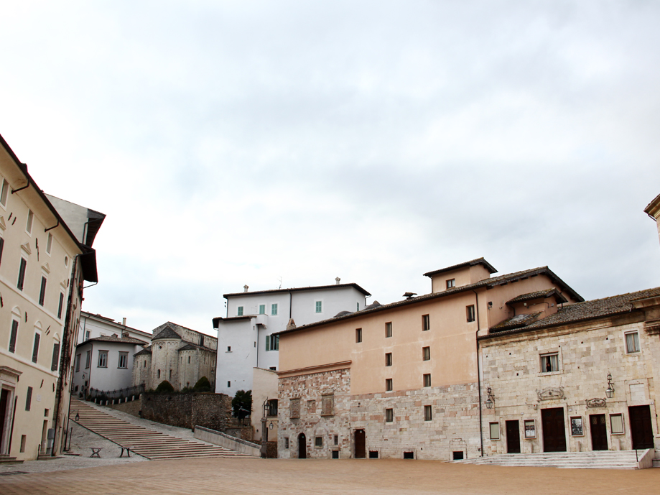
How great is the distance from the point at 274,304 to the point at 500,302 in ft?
107

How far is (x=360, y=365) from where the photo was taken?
128 ft

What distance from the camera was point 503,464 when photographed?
2686 cm

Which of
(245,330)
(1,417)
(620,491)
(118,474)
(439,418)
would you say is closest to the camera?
(620,491)

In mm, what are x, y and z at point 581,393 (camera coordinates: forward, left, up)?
(26592, -12253, -7107)

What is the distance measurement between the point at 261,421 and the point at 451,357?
813 inches

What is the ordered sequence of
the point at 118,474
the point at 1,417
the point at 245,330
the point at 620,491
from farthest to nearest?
1. the point at 245,330
2. the point at 1,417
3. the point at 118,474
4. the point at 620,491

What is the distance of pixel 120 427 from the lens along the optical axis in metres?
39.9

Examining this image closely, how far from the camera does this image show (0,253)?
22.2 metres

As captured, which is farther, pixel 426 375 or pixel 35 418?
pixel 426 375

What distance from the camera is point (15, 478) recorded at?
1701cm

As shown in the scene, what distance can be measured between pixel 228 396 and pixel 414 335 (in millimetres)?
20343

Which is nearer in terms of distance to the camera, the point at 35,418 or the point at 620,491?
the point at 620,491

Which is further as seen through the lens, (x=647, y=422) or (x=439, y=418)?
(x=439, y=418)

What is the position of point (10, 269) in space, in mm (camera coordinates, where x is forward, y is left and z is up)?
(23290, 13235, -899)

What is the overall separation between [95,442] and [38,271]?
14063 millimetres

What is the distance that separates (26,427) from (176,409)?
21.5 meters

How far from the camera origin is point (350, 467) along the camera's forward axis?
2769 cm

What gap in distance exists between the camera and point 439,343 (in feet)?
113

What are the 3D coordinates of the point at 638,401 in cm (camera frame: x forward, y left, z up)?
(2446, -1385, -694)

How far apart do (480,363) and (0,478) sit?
2365 centimetres

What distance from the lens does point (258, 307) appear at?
62272 millimetres

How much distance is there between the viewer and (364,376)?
38.4 metres
